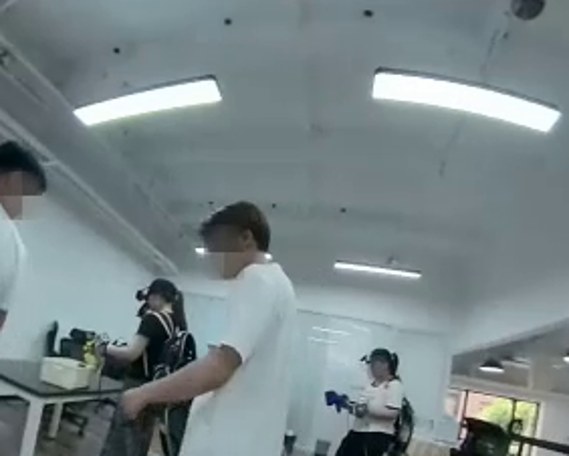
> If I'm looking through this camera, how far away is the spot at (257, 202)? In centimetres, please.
around 494.0 centimetres
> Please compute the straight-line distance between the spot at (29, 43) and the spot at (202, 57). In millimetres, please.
around 1724 millimetres
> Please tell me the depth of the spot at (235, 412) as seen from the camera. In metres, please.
around 0.698 metres
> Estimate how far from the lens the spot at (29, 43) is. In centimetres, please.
around 219.8 centimetres
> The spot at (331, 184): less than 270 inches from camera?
yep
